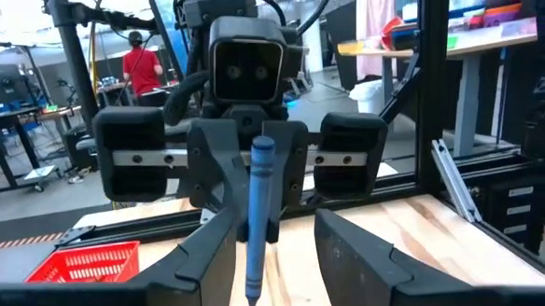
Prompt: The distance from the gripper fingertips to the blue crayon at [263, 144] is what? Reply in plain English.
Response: About 29 mm straight-line.

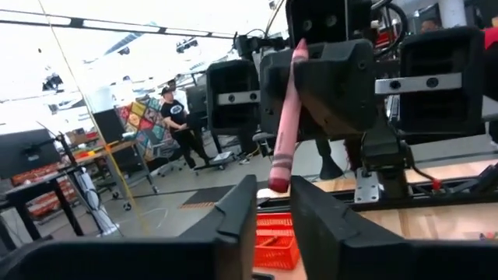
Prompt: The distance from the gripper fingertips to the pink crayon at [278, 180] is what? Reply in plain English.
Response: About 4 mm straight-line.

